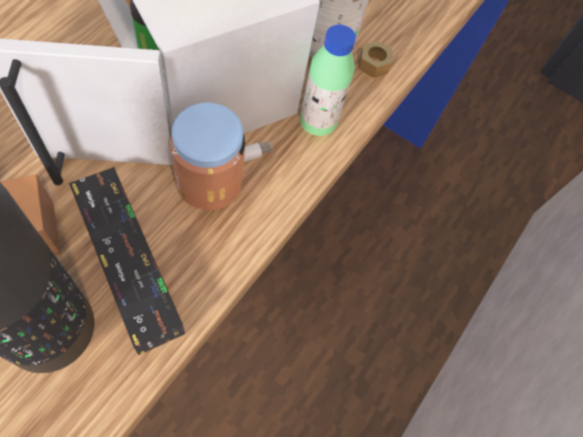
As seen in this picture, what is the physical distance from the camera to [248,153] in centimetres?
62.8

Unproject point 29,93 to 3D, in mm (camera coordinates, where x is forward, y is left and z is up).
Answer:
(509, 245, 117)

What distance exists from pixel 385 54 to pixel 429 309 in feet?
2.520

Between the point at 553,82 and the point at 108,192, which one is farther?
the point at 553,82

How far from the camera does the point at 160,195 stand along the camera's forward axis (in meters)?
0.608

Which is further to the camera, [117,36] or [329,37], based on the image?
[117,36]

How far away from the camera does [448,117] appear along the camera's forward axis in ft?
5.163

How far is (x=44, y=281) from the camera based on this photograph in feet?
1.275

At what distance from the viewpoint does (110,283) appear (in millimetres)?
522

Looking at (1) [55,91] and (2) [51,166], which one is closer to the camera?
(1) [55,91]

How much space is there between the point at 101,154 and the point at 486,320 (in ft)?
2.921

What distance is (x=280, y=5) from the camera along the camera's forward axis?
1.690 feet

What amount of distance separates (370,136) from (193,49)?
0.279m

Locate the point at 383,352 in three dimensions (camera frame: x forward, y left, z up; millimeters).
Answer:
(1262, -206, -303)

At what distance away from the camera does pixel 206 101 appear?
22.25 inches

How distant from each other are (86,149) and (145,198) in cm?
8.2

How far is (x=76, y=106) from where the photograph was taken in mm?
526
